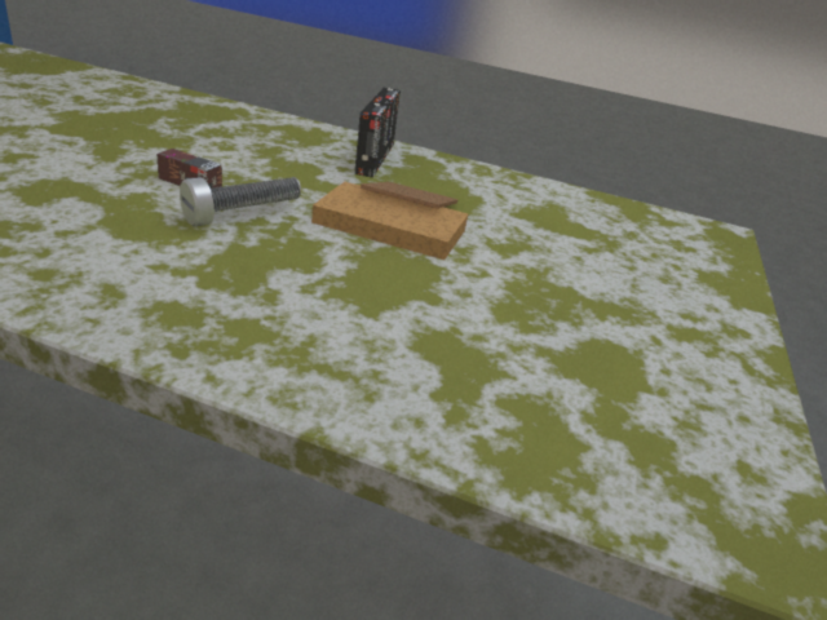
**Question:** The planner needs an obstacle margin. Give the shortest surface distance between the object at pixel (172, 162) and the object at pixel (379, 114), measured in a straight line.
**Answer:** 5.6 inches

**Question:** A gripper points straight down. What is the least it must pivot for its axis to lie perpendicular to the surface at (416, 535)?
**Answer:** 0 degrees

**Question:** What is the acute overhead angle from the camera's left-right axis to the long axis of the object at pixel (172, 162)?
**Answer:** 25 degrees

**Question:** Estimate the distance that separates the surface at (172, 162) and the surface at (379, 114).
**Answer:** 8.0 inches

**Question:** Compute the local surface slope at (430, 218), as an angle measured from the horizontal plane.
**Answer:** 0 degrees

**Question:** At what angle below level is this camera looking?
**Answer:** 32 degrees

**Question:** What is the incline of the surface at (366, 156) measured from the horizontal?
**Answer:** 90 degrees

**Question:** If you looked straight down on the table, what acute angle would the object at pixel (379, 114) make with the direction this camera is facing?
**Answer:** 4 degrees

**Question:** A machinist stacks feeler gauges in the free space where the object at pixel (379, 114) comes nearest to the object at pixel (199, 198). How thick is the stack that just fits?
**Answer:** 4.2 inches

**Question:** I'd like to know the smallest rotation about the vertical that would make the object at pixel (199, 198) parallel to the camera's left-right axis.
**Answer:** 38 degrees

